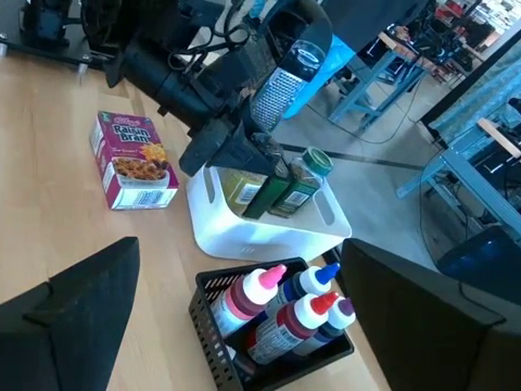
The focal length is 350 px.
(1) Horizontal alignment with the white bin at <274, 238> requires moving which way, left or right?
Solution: right
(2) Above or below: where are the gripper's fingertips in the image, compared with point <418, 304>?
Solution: above
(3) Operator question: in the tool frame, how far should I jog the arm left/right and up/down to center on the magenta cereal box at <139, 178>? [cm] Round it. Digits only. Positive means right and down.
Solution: [-9, 7]
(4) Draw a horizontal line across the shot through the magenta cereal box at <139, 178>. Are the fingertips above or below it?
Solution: below
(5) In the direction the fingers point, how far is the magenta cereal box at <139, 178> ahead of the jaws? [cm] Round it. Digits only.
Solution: 28
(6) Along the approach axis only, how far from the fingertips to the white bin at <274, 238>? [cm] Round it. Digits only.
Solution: 26
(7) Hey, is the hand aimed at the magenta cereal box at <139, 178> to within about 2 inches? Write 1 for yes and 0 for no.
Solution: 0
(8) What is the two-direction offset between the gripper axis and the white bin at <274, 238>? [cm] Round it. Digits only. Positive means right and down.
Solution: [6, 13]
